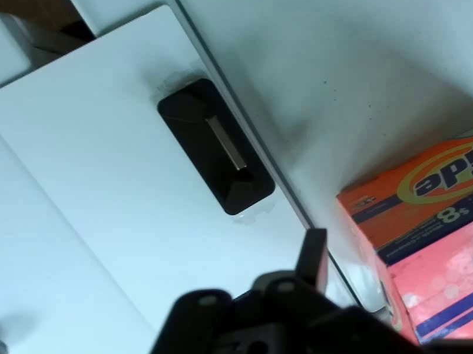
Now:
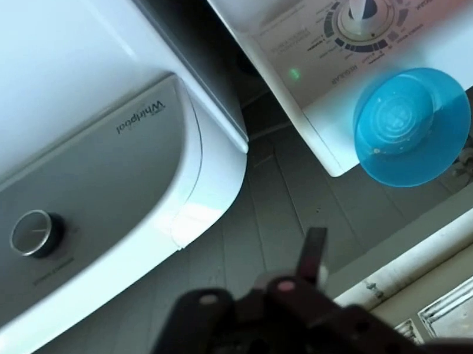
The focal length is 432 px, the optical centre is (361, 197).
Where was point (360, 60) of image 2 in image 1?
out of view
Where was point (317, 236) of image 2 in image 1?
on the gripper
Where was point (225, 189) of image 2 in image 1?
out of view
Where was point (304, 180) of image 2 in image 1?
out of view
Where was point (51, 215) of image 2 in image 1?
out of view
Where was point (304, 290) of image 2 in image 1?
on the gripper
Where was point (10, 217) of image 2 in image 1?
out of view
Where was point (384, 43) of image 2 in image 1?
out of view
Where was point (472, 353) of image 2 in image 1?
on the gripper
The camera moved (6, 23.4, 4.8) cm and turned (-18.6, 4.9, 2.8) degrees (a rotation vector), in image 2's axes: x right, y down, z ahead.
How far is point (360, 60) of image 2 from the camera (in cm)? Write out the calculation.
Same point in image 1: out of view, so can't triangulate
Depth ≈ 45.8 cm
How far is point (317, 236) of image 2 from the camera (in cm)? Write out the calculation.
Same point in image 1: it moves with the camera, so can't triangulate
Depth ≈ 14.7 cm
